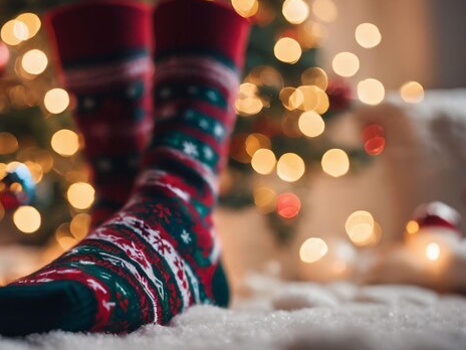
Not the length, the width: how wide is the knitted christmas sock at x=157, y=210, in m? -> about 0.088 meters
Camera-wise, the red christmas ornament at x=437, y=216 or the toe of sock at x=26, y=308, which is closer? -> the toe of sock
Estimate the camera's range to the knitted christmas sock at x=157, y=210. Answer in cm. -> about 76.4 centimeters
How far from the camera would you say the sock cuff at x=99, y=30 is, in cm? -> about 91.2 centimeters
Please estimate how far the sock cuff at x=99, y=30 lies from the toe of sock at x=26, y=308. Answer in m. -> about 0.389 meters
